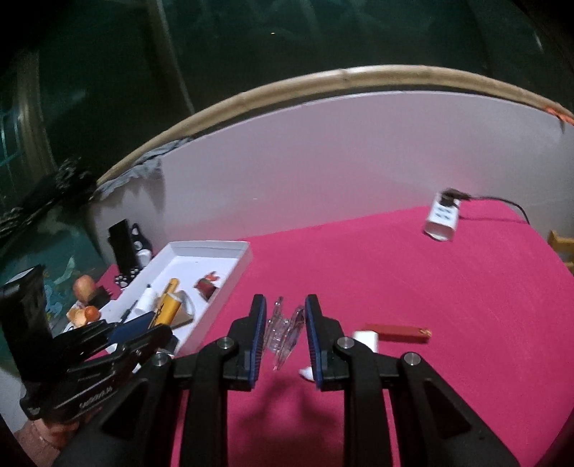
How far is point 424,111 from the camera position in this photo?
0.998 feet

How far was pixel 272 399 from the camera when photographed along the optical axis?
7.86 inches

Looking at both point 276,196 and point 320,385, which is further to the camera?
point 276,196

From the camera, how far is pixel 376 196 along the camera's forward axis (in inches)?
16.40

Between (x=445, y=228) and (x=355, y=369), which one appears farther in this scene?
(x=445, y=228)

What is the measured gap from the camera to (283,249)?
0.430 m

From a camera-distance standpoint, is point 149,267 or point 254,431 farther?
point 149,267

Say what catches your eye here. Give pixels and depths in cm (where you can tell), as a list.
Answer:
- clear plastic clip [283,329]
- red bar [396,332]: 20.5 cm
- white plug adapter [442,217]: 31.4 cm
- white backboard [323,161]: 39.5 cm

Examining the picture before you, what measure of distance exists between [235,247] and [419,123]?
444mm

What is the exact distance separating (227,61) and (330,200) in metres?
0.469

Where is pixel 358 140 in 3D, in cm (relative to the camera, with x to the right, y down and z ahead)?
(13.8, -19.1, 36.2)

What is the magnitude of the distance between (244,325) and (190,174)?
0.436 metres

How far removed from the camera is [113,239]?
1.513 feet

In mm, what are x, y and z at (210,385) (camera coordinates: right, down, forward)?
(-23, 43, 54)

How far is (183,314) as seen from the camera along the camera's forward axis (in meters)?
0.310

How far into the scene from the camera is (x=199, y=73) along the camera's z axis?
420 mm

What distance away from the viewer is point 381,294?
27.7 cm

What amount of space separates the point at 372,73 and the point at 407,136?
0.482 ft
